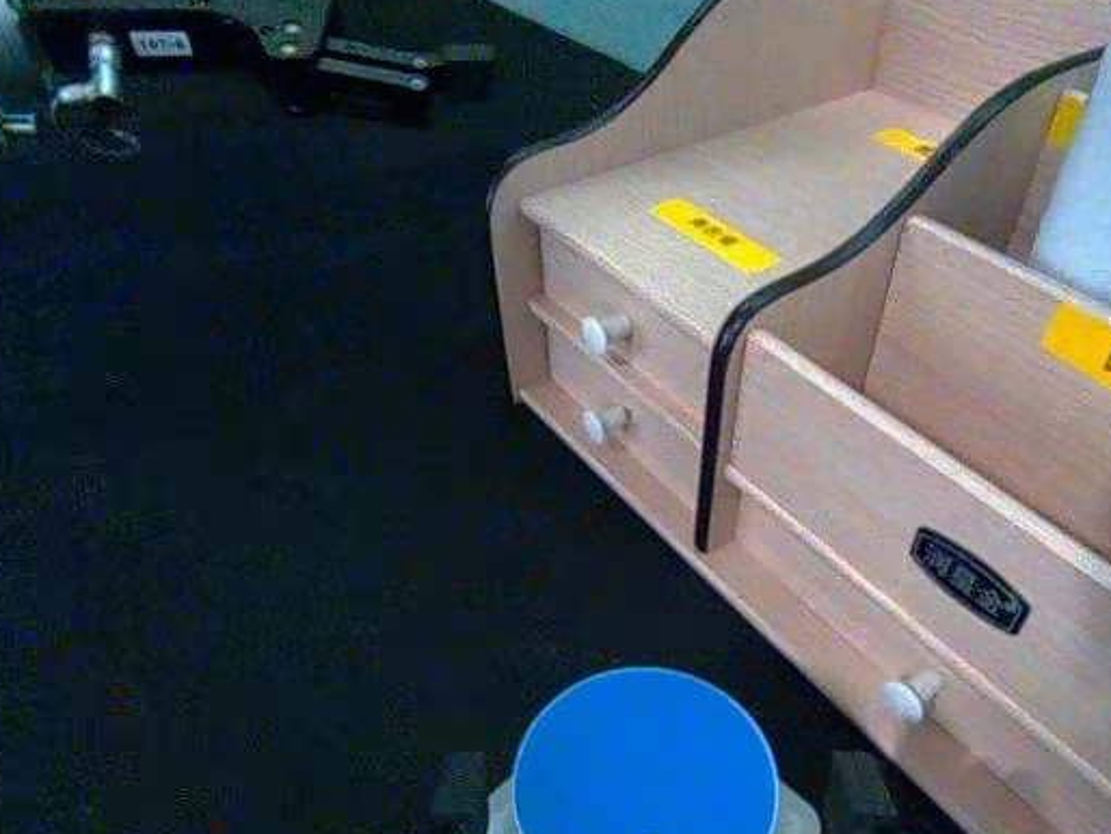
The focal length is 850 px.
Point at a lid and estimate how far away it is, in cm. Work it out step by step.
Position in the image: (647, 774)
Edge pixels: (513, 792), (777, 792)
Span in the image = 777 - 513 = 264 px
Actual span ≈ 5.2 cm
Depth = focal length · actual span / span in the image = 850 · 5.2 / 264 = 16.7 cm
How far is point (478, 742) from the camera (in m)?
0.239
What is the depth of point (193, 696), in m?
0.249
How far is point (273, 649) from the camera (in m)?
0.260
